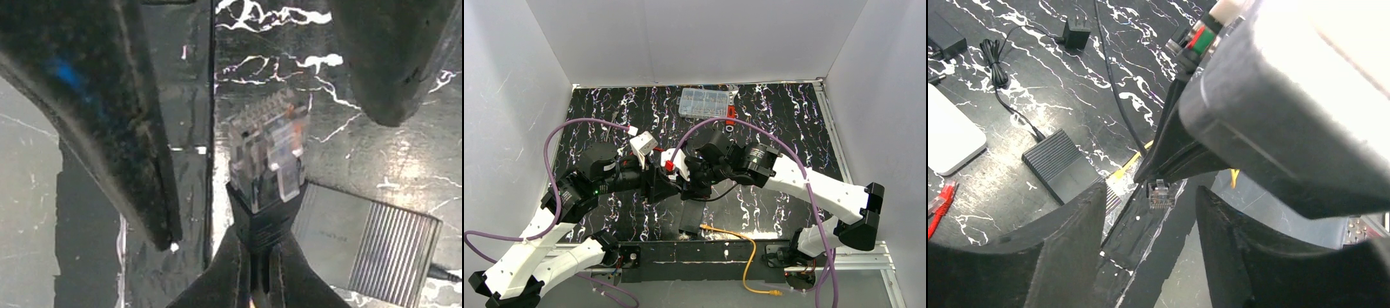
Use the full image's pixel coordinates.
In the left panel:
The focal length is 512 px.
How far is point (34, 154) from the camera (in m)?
0.402
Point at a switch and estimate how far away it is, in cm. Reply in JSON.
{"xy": [367, 255], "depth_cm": 35.6}
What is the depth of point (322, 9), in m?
0.384
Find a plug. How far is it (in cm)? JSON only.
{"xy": [266, 155], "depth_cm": 8.3}
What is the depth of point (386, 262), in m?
0.354
